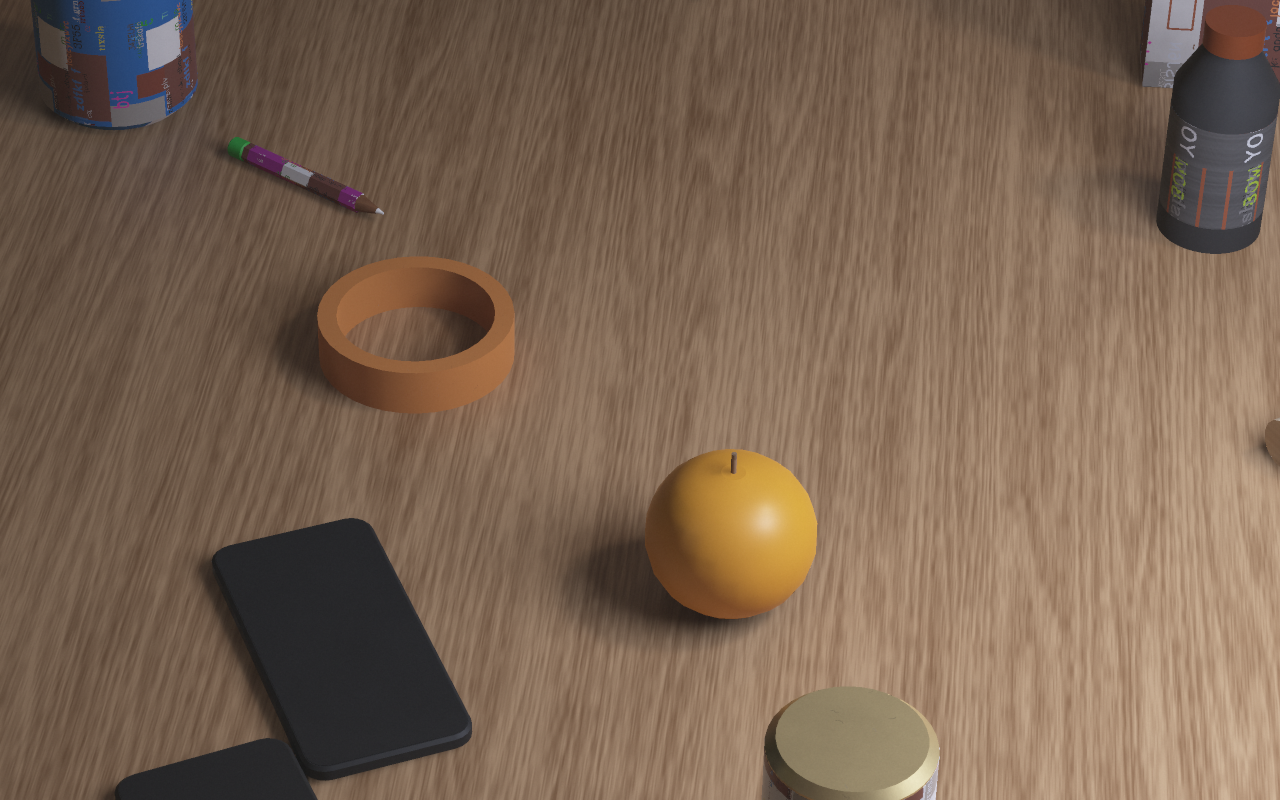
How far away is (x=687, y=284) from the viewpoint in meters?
1.79

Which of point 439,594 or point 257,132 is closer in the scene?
point 439,594

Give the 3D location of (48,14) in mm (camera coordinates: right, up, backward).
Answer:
(-304, 198, -1854)

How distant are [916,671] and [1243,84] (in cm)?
38.0

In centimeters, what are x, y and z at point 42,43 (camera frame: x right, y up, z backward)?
(-31.1, 18.5, -187.3)

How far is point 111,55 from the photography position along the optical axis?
185.7cm

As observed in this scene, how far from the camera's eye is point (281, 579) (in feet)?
5.24

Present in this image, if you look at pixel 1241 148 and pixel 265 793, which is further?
pixel 1241 148

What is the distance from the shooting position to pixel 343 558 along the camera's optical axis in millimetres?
1609

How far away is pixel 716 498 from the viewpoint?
1553mm

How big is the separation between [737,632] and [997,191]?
0.37 m

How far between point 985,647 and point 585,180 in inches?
15.79

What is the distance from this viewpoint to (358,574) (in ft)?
5.25

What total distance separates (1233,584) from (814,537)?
19.6 cm

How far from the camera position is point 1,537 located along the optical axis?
1629 mm

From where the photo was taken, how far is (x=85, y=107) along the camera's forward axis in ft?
6.16

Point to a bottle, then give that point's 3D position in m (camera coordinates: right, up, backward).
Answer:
[1220,137], at (0.286, 0.129, -1.777)

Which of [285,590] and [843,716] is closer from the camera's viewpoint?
[843,716]
